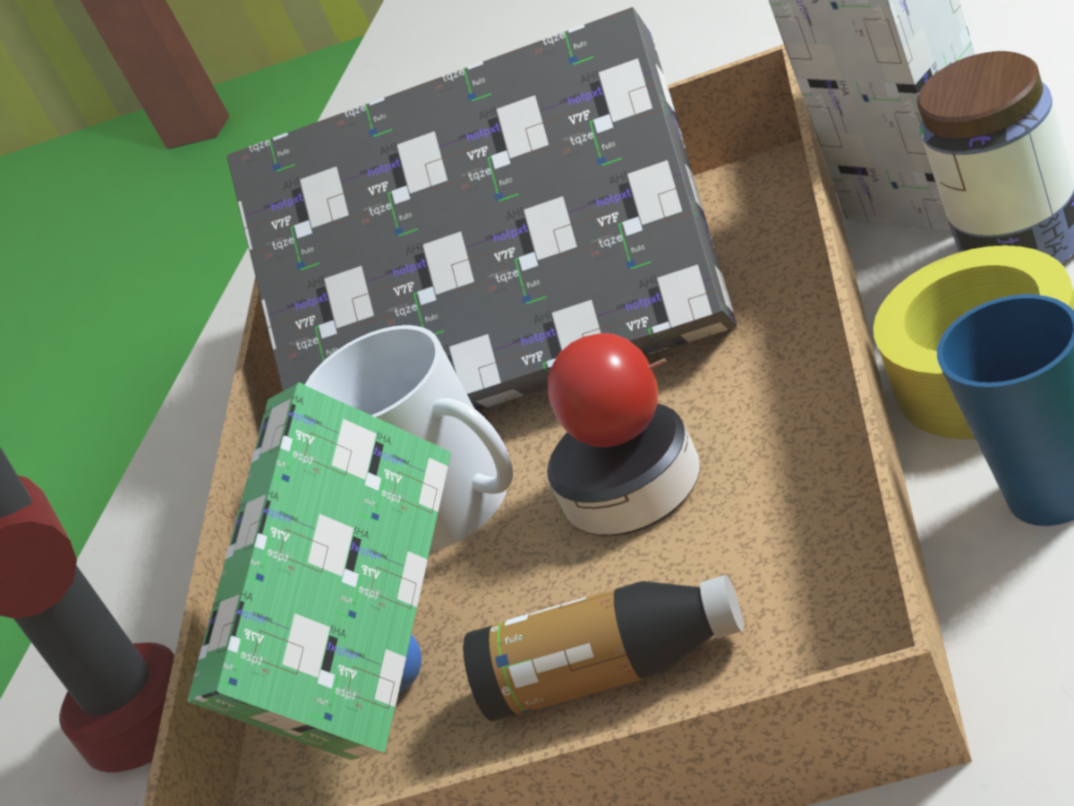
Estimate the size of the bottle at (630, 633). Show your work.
True size ≈ 14.5 cm
Edges: (468, 680), (738, 602)
Size in the image = √((738 - 468)² + (680 - 602)²) = 281 px
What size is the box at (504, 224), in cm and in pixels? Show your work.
True size ≈ 29.0 cm
Edges: (261, 303), (689, 165)
Size in the image = √((689 - 261)² + (303 - 165)²) = 450 px
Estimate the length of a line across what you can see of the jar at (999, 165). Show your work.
True size ≈ 11.5 cm
Edges: (970, 55), (1021, 246)
Size in the image = √((1021 - 970)² + (246 - 55)²) = 198 px
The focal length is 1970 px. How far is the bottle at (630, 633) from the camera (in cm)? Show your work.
Depth = focal length · true size / size in the image = 1970 · 14.5 / 281 = 101.7 cm
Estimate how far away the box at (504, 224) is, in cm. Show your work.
Depth = focal length · true size / size in the image = 1970 · 29.0 / 450 = 127.0 cm
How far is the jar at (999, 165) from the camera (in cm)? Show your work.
Depth = focal length · true size / size in the image = 1970 · 11.5 / 198 = 114.4 cm
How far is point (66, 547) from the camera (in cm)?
106.0
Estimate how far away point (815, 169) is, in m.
1.21
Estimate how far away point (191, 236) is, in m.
3.46
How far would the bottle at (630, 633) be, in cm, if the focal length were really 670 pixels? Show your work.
Depth = focal length · true size / size in the image = 670 · 14.5 / 281 = 34.6 cm
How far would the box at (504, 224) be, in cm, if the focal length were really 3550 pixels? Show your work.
Depth = focal length · true size / size in the image = 3550 · 29.0 / 450 = 228.8 cm
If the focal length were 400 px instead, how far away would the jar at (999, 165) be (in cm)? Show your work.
Depth = focal length · true size / size in the image = 400 · 11.5 / 198 = 23.2 cm
